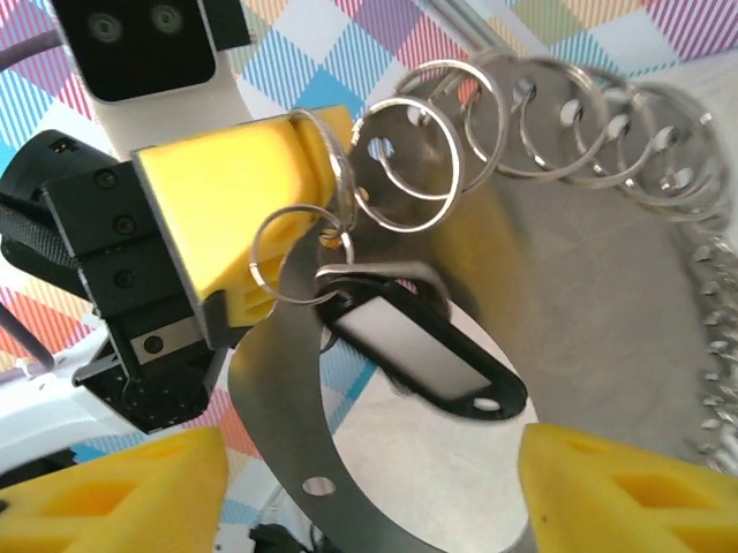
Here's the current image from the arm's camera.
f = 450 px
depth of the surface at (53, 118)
60.9 centimetres

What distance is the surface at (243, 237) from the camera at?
8.6 centimetres

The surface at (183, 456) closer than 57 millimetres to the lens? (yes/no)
No

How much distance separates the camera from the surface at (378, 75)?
72.3 centimetres

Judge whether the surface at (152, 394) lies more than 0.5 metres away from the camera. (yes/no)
No

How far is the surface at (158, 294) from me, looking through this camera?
14.3 centimetres

